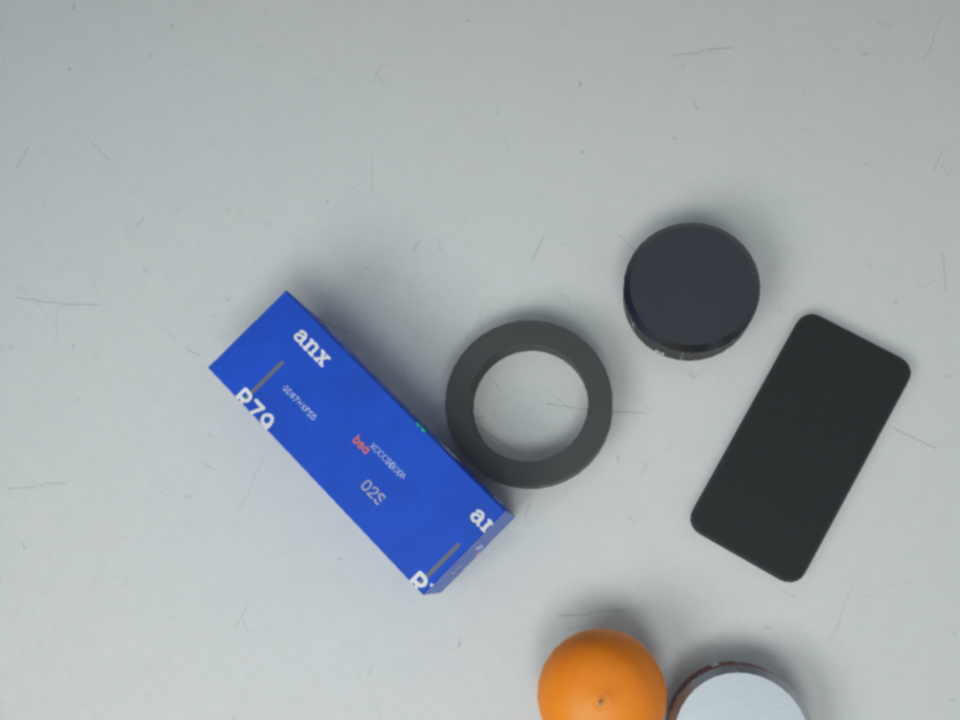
the spot at pixel (515, 335) distance from viewpoint	69.1 centimeters
the can seen at (690, 291) distance to camera	67.1 centimeters
depth order the spot at pixel (276, 210) vs the box seen at (361, 445) - farther	the spot at pixel (276, 210)
distance the phone seen at (800, 447) to the box seen at (361, 445)	27.3 centimeters
real distance the can seen at (690, 291) to the spot at pixel (276, 210)	29.4 centimeters
the phone seen at (800, 447) depth	67.1 centimeters
